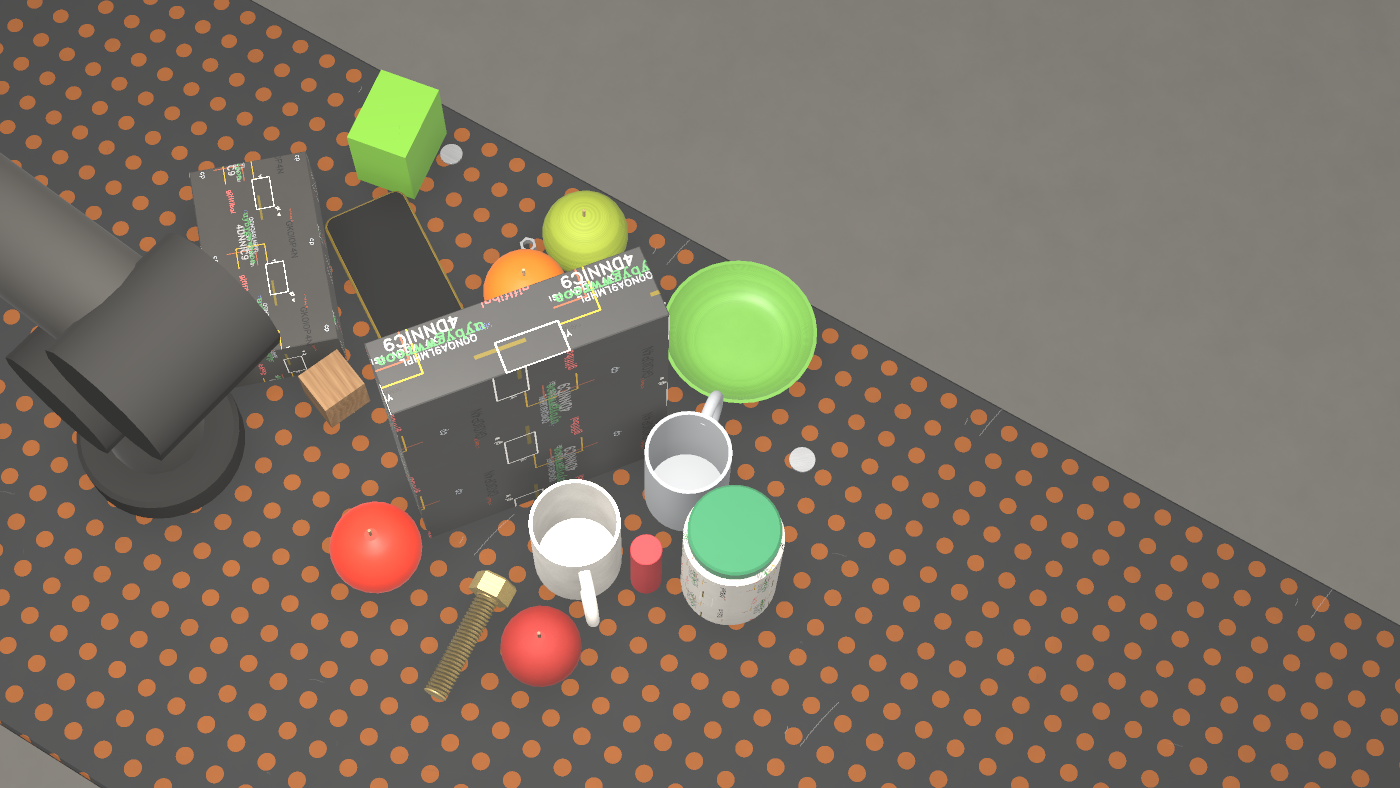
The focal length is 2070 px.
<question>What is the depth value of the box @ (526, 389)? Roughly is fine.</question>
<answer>Estimated at 1.5m.</answer>
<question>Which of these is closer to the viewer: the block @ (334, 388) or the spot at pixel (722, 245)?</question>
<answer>The block @ (334, 388) sits closer.</answer>
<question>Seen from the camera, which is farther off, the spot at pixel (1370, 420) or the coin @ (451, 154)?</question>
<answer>The spot at pixel (1370, 420).</answer>
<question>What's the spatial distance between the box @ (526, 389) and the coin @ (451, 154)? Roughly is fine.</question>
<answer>About 0.4m apart.</answer>
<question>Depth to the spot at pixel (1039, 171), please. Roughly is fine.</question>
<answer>Looks like 2.7m.</answer>
